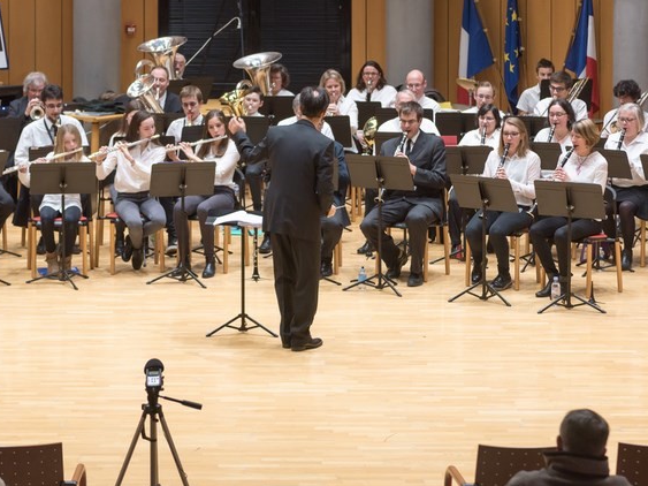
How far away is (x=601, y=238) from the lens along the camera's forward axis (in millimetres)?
12068

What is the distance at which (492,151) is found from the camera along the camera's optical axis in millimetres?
12692

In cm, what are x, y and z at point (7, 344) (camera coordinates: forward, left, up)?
(1069, 215, -69)

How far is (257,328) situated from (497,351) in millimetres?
1751

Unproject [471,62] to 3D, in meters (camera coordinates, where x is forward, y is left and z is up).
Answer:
(18.57, -1.73, 2.12)

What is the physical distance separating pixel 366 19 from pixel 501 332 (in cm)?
929

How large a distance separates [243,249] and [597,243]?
3.89 m

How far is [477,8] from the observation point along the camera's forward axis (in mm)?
18568

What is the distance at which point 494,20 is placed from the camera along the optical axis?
1887 centimetres

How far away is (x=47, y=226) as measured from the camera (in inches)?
506

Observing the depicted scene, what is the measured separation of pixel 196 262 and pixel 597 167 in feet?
11.6

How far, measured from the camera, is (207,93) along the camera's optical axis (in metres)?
16.8

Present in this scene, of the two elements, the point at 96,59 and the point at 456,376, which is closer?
the point at 456,376

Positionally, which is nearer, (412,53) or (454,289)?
(454,289)

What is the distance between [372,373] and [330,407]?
0.78 meters

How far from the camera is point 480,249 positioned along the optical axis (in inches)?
488

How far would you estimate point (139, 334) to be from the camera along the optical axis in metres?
11.0

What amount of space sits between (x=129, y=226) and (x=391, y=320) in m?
2.60

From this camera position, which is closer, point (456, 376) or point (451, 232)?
point (456, 376)

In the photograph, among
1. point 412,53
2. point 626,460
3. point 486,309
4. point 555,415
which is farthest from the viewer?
point 412,53

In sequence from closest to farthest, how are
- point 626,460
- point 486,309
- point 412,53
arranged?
point 626,460, point 486,309, point 412,53

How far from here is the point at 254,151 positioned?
11710mm

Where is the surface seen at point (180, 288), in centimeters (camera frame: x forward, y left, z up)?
(1250, 114, -36)
